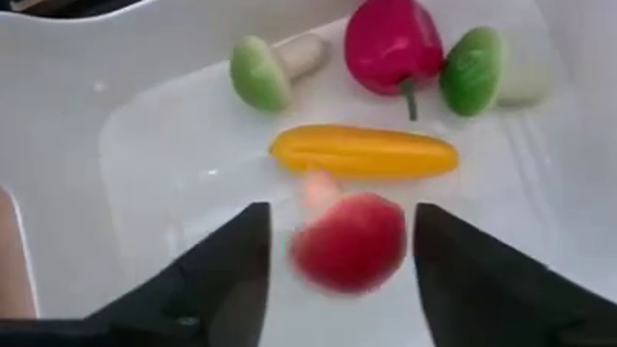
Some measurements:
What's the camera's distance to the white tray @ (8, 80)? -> Roughly 14 centimeters
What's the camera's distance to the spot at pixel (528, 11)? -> Roughly 18 centimeters
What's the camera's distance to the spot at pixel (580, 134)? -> Roughly 18 centimeters
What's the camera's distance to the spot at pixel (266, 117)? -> Roughly 19 centimeters
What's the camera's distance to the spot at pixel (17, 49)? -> Roughly 14 centimeters
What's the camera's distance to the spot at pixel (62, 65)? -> Roughly 16 centimeters
